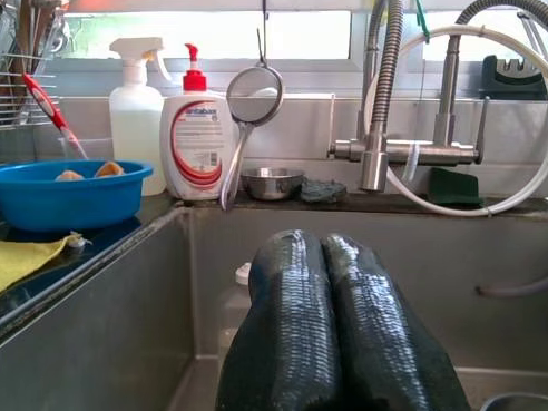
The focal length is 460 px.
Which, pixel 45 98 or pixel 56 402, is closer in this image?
pixel 56 402

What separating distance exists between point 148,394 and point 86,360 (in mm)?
143

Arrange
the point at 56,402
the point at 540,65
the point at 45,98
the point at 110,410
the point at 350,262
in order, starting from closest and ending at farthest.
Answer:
1. the point at 350,262
2. the point at 56,402
3. the point at 110,410
4. the point at 540,65
5. the point at 45,98

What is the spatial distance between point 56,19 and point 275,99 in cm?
29.6

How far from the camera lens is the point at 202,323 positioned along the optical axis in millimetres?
604

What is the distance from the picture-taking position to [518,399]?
1.513 feet

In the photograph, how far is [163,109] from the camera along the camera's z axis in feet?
1.861

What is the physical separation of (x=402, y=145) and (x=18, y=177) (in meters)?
0.441

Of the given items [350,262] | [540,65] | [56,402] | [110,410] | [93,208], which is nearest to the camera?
[350,262]

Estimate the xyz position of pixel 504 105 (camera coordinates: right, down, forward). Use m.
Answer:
(0.299, -0.130, 0.567)

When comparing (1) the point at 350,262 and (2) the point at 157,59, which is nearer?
(1) the point at 350,262

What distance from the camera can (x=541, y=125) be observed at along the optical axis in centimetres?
56.5

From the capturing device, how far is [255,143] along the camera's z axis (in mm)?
614

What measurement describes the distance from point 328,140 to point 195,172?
0.184 metres

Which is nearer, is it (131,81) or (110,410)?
(110,410)

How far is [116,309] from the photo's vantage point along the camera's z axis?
15.27 inches

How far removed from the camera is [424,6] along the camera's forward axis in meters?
0.561

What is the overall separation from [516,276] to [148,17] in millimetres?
612

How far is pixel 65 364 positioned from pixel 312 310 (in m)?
0.302

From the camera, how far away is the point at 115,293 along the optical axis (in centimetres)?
38.6

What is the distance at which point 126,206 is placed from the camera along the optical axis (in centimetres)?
46.2

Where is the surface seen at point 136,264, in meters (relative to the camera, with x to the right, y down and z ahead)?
(-0.132, 0.057, 0.429)

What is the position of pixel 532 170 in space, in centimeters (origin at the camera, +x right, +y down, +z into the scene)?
(34.4, -4.6, 57.4)
